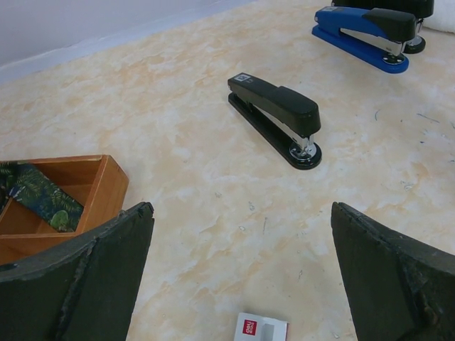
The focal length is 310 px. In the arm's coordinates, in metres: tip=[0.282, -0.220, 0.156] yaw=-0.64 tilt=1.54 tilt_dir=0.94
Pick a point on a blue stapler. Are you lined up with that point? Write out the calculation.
Blue stapler: pixel (370, 33)
Spot straight below the gripper: (261, 296)
Offset right in the picture ≈ 0.156 m
Offset up in the picture ≈ 0.308 m
Picture right, in the arm's axes = (cos(yaw), sin(yaw)) = (cos(-0.64), sin(-0.64)) = (0.802, -0.597)
Picture up, in the arm's axes = (-sin(yaw), cos(yaw)) = (0.597, 0.802)
Move = offset right · picture right + offset up · picture up = 0.156 · (0.802, -0.597) + 0.308 · (0.597, 0.802) = (0.309, 0.154) m
Target = tip + move = (0.282, -0.220) + (0.309, 0.154) = (0.591, -0.066) m
Distance to move = √(0.309² + 0.154²) = 0.345 m
Lined up (within 0.02 m)? 0.345 ≥ 0.02, so no
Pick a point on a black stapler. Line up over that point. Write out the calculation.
Black stapler: pixel (276, 109)
Spot straight below the gripper: (261, 296)
Offset right in the picture ≈ 0.025 m
Offset up in the picture ≈ 0.162 m
Picture right, in the arm's axes = (cos(yaw), sin(yaw)) = (cos(-0.64), sin(-0.64)) = (0.802, -0.597)
Picture up, in the arm's axes = (-sin(yaw), cos(yaw)) = (0.597, 0.802)
Move = offset right · picture right + offset up · picture up = 0.025 · (0.802, -0.597) + 0.162 · (0.597, 0.802) = (0.117, 0.115) m
Target = tip + move = (0.282, -0.220) + (0.117, 0.115) = (0.399, -0.105) m
Distance to move = √(0.117² + 0.115²) = 0.164 m
Already lined up (within 0.02 m)? 0.164 ≥ 0.02, so no
